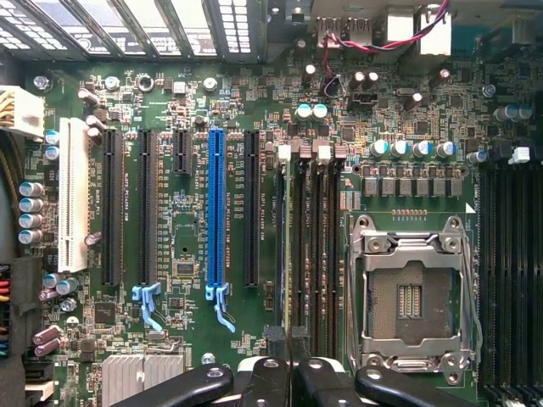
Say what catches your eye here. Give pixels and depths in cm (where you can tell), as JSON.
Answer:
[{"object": "ram", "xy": [288, 280]}, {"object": "cpu socket", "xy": [411, 292], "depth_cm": 20.1}]

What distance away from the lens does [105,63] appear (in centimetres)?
19.9

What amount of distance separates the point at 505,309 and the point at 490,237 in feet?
0.145

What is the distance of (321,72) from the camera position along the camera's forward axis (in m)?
0.202

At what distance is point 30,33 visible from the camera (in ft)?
0.556

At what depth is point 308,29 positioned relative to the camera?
0.190m

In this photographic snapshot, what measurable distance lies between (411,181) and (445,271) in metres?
0.059

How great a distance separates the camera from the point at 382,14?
180 millimetres

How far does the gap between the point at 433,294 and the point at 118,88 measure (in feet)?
0.746

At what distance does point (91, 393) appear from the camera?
0.197 metres

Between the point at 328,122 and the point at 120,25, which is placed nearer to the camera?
the point at 120,25

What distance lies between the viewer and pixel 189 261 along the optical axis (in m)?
0.200

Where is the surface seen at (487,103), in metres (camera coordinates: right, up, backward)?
(0.135, 0.065, -0.206)

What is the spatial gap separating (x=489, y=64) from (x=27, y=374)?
0.335 meters

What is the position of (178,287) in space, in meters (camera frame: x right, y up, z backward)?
(-0.055, -0.048, -0.200)

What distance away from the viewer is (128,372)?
19.0 cm
